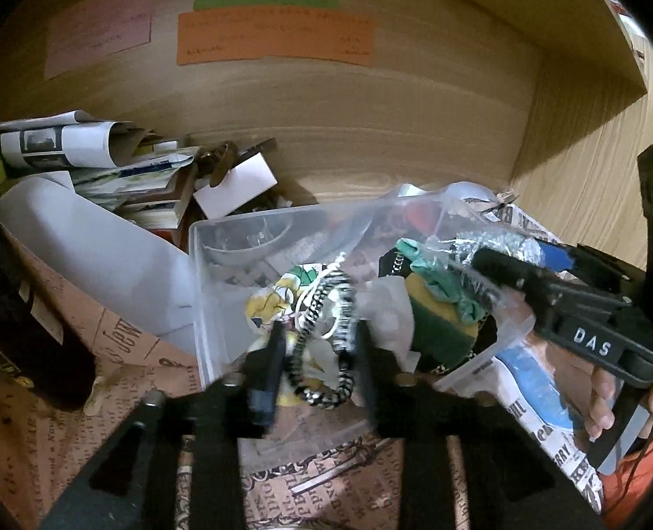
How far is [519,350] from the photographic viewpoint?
20.2cm

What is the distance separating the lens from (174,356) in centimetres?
15.2

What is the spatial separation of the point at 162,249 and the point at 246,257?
0.078 meters

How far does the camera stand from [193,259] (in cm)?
14.8

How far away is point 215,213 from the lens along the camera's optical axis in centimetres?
22.4

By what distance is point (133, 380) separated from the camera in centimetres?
14.9

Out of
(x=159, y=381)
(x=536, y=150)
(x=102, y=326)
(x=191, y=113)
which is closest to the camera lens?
(x=102, y=326)

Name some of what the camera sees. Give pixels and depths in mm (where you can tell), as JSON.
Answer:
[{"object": "dark bottle", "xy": [21, 311]}, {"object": "shelf wall", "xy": [366, 111], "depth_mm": 274}, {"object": "green-and-yellow sponge", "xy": [436, 324], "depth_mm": 157}, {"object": "clear plastic bin", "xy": [218, 285]}]

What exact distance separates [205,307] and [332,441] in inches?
4.44

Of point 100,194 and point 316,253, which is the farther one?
point 316,253

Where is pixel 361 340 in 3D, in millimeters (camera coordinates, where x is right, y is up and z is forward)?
(15, -32, 109)

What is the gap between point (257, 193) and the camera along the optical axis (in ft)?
0.751

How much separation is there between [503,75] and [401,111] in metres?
0.201

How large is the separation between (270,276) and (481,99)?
375 millimetres

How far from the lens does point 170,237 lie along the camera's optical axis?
189 millimetres

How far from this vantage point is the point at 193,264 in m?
0.146

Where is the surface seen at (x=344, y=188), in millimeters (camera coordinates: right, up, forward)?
(24, 99, 337)

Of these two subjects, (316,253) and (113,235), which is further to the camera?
(316,253)
